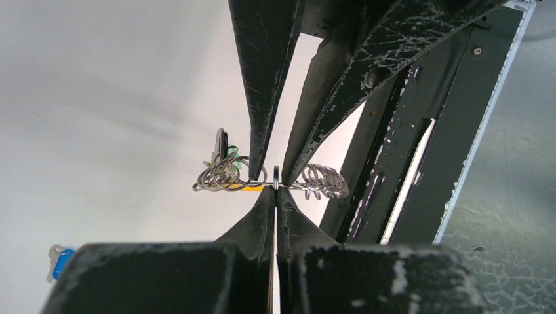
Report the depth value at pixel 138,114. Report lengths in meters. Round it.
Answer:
Somewhere near 0.37 m.
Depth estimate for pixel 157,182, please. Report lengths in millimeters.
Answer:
It's about 379 mm away.
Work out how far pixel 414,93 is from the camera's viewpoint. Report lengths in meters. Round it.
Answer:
I'd estimate 0.38 m.
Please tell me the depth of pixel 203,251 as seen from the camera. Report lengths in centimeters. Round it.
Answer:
Somewhere near 3 cm.
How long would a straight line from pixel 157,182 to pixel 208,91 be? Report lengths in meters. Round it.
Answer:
Somewhere around 0.14 m.
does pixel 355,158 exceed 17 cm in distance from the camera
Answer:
Yep
